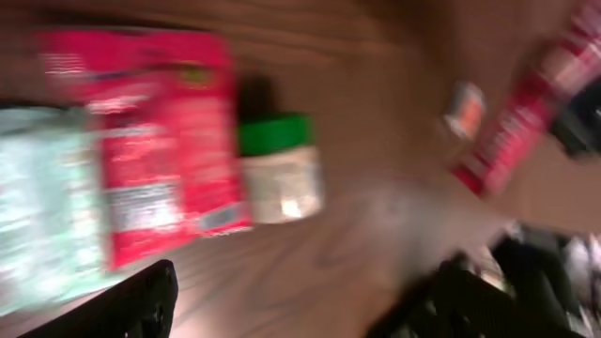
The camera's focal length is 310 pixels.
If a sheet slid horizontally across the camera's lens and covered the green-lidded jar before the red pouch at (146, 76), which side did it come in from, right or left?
right

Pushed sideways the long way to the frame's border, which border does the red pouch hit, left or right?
right

